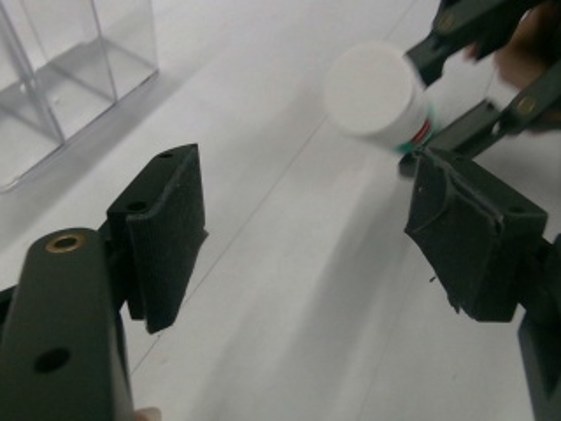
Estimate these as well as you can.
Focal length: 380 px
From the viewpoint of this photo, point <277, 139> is 24.2 cm away.
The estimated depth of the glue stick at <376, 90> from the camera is 12.7 cm.
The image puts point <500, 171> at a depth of 26.5 cm.
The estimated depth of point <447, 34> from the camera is 15.5 cm.
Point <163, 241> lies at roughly 8.4 cm from the camera.
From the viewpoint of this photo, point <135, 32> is 22.0 cm away.
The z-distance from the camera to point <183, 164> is 9.9 cm.
